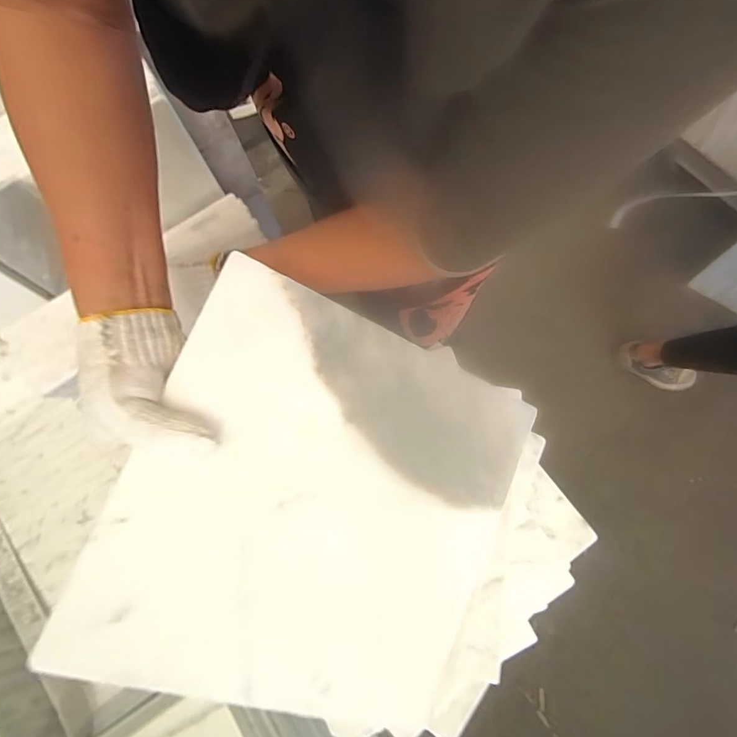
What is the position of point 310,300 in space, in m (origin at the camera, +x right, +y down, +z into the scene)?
(-0.045, -0.052, 0.314)

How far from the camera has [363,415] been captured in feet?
1.077

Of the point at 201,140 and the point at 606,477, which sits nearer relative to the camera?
the point at 201,140

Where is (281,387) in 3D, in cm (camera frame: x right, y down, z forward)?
(-6.6, 1.5, 31.1)

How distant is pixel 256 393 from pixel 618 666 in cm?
121.2

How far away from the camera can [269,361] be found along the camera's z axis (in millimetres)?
309

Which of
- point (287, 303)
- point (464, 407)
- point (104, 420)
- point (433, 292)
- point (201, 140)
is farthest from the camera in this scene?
point (433, 292)

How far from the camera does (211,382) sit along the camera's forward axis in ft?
0.962

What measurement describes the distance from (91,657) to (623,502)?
4.140 ft

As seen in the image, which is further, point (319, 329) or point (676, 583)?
point (676, 583)

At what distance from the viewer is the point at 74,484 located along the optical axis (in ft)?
2.314

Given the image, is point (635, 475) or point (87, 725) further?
point (635, 475)

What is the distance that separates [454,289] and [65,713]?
32.58 inches

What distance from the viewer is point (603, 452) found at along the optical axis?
3.841ft

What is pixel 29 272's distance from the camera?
0.594 m

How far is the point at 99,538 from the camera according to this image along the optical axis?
26.2 cm

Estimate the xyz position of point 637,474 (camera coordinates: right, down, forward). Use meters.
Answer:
(0.771, 0.304, 1.157)

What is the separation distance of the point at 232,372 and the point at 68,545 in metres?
0.609

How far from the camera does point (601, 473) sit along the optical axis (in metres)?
1.155

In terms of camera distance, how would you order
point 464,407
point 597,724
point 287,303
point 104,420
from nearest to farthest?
point 104,420 < point 287,303 < point 464,407 < point 597,724

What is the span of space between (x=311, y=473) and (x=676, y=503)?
4.132 ft

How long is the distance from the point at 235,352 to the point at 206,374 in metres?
0.025

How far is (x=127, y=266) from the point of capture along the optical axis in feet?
0.924
